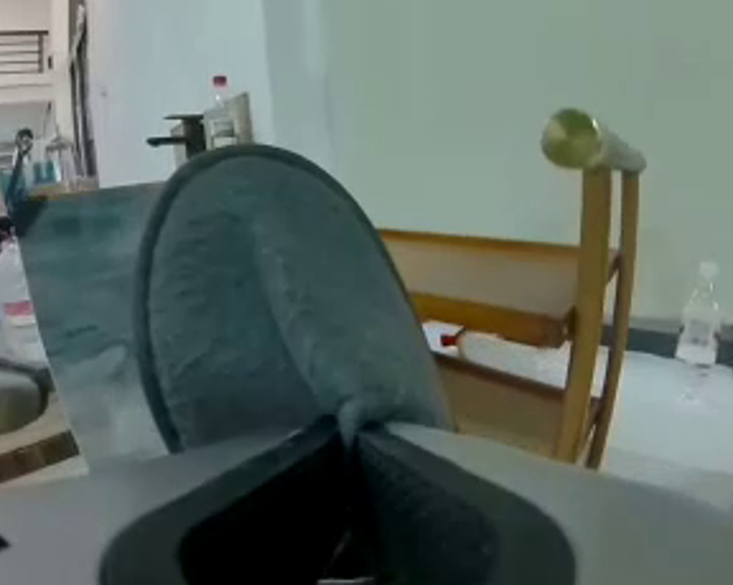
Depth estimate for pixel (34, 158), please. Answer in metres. 2.75 m
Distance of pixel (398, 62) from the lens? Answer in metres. 0.74 m
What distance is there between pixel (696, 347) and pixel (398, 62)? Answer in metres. 0.79 m
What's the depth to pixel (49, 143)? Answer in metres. 4.13 m
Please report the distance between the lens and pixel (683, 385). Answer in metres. 0.57 m
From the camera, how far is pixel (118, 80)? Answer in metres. 1.64 m
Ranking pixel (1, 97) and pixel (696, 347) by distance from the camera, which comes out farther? pixel (1, 97)
